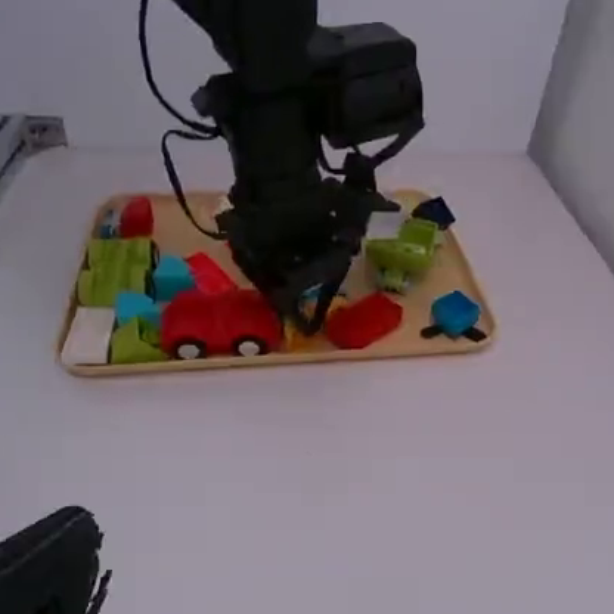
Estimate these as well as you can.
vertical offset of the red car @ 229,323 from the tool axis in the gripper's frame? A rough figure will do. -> 13 centimeters down
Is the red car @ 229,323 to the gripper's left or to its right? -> left
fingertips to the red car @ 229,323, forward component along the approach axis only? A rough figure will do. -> 36 centimeters
